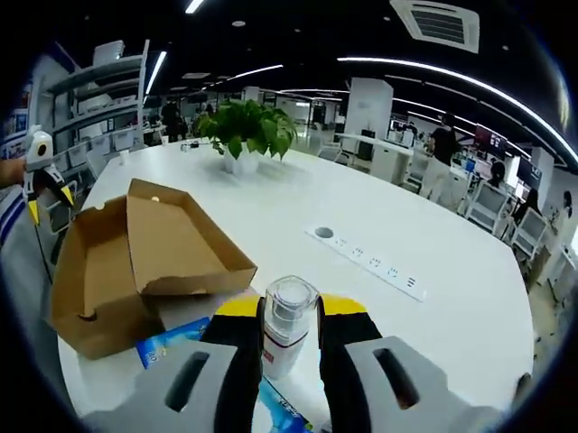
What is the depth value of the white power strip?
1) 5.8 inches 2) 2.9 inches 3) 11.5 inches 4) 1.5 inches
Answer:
3) 11.5 inches
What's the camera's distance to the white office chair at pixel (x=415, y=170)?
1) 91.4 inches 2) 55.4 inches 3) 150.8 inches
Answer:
1) 91.4 inches
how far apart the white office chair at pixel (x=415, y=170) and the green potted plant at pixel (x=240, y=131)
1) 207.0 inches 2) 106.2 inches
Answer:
2) 106.2 inches
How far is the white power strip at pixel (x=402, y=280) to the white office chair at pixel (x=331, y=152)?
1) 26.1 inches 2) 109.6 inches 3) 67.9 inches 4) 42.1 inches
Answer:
2) 109.6 inches
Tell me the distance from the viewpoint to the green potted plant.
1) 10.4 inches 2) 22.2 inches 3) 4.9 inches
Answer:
2) 22.2 inches
